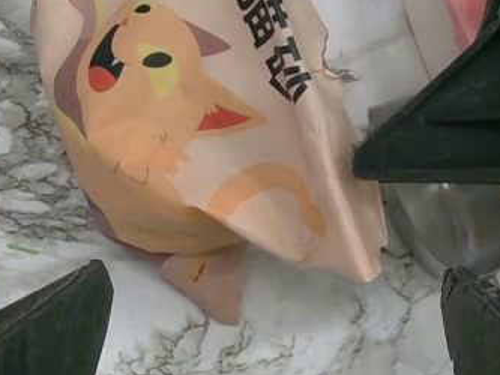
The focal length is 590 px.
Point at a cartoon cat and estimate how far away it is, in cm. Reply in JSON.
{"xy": [135, 95], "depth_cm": 27.8}
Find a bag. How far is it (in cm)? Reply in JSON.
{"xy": [182, 35], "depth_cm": 27.5}
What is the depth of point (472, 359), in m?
0.126
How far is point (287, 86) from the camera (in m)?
0.256
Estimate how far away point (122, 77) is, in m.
0.275
